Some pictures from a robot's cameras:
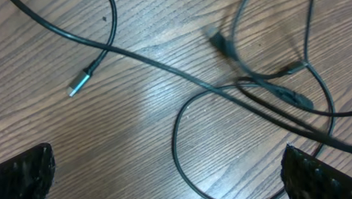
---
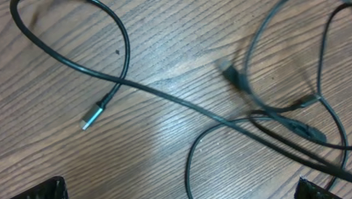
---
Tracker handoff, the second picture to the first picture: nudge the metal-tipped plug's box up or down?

up

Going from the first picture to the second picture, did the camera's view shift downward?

no

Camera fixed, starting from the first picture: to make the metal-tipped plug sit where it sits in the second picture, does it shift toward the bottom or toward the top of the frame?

toward the bottom

